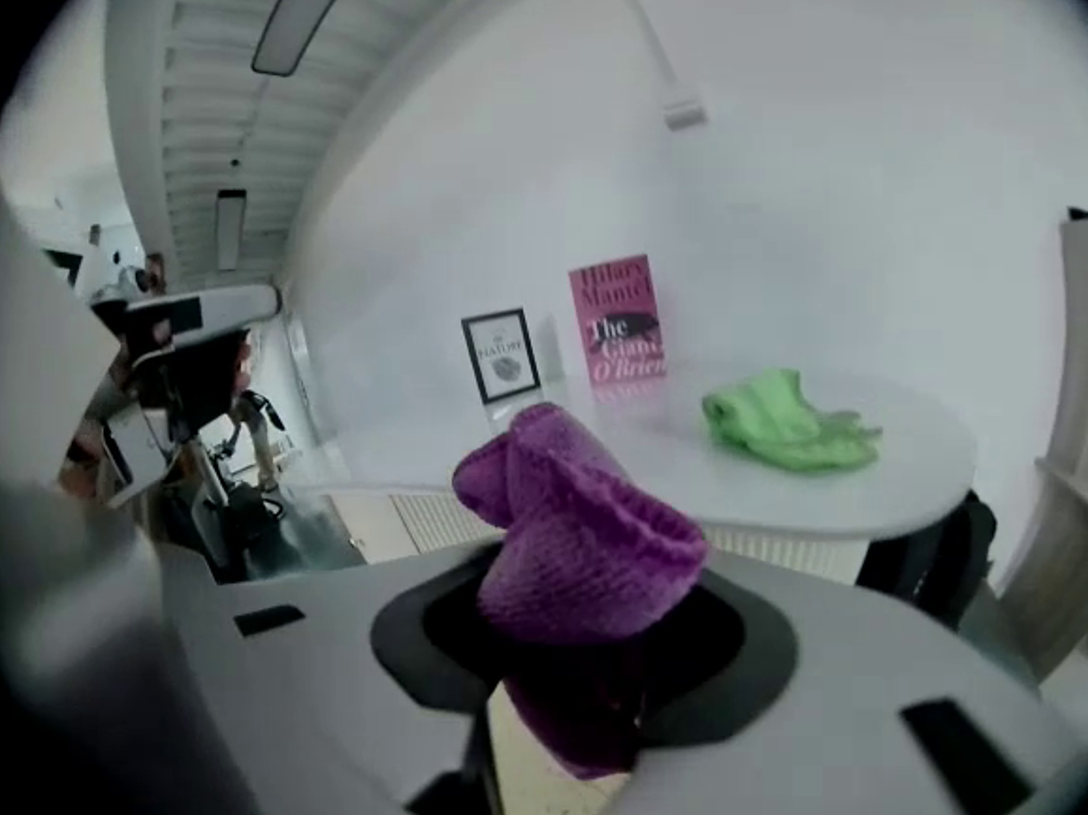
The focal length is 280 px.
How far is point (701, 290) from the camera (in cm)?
55.9
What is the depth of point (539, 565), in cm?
6.3
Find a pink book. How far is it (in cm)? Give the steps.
Location: (612, 296)
Edge pixels: (579, 329), (657, 314)
Span in the image = √((657 − 579)² + (329 − 314)²) = 79 px
Actual span ≈ 15.6 cm
Distance from the camera = focal length × actual span / span in the image = 280 × 15.6 / 79 = 55.3 cm
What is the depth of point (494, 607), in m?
0.066
